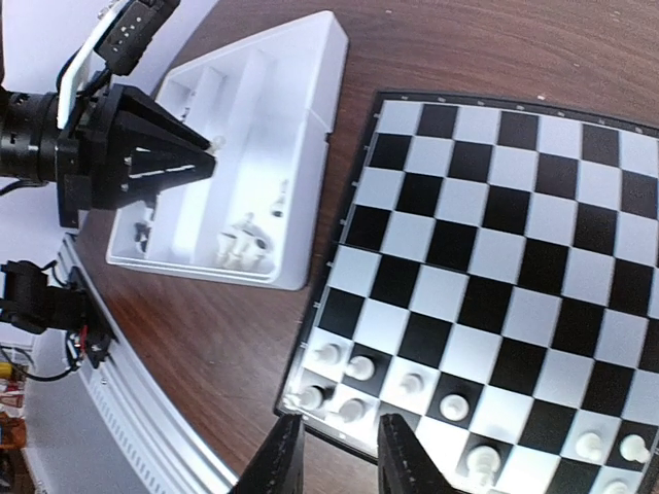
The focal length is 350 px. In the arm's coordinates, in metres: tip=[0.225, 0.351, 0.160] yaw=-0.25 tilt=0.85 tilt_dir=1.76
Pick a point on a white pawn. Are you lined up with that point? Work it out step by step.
White pawn: at (360, 369)
Going straight down, the gripper lands at: (432, 389)
Gap right in the picture ≈ -0.045 m
Gap up in the picture ≈ 0.015 m
Picture right, in the arm's axes = (cos(yaw), sin(yaw)) = (cos(-0.25), sin(-0.25)) = (0.969, -0.247)
Picture up, in the arm's axes = (-sin(yaw), cos(yaw)) = (0.247, 0.969)
Move = gap right · picture right + gap up · picture up = -0.045 · (0.969, -0.247) + 0.015 · (0.247, 0.969) = (-0.040, 0.026) m
New position = tip + move = (0.225, 0.351) + (-0.040, 0.026) = (0.185, 0.377) m
Distance to move = √((-0.040)² + 0.026²) = 0.048 m
Lined up (within 0.02 m)? 0.048 ≥ 0.02, so no
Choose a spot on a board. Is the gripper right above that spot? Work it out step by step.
Board: at (490, 272)
Going straight down, the gripper lands at: (432, 389)
Gap right in the picture ≈ 0.044 m
Gap up in the picture ≈ 0.070 m
Picture right, in the arm's axes = (cos(yaw), sin(yaw)) = (cos(-0.25), sin(-0.25)) = (0.969, -0.247)
Picture up, in the arm's axes = (-sin(yaw), cos(yaw)) = (0.247, 0.969)
Move = gap right · picture right + gap up · picture up = 0.044 · (0.969, -0.247) + 0.070 · (0.247, 0.969) = (0.060, 0.057) m
New position = tip + move = (0.225, 0.351) + (0.060, 0.057) = (0.285, 0.408) m
Distance to move = √(0.060² + 0.057²) = 0.083 m
Lined up (within 0.02 m)? 0.083 ≥ 0.02, so no
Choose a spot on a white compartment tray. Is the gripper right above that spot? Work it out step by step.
White compartment tray: at (259, 97)
Going straight down, the gripper lands at: (432, 389)
Gap right in the picture ≈ -0.157 m
Gap up in the picture ≈ 0.301 m
Picture right, in the arm's axes = (cos(yaw), sin(yaw)) = (cos(-0.25), sin(-0.25)) = (0.969, -0.247)
Picture up, in the arm's axes = (-sin(yaw), cos(yaw)) = (0.247, 0.969)
Move = gap right · picture right + gap up · picture up = -0.157 · (0.969, -0.247) + 0.301 · (0.247, 0.969) = (-0.078, 0.330) m
New position = tip + move = (0.225, 0.351) + (-0.078, 0.330) = (0.147, 0.681) m
Distance to move = √((-0.078)² + 0.330²) = 0.339 m
Lined up (within 0.02 m)? 0.339 ≥ 0.02, so no
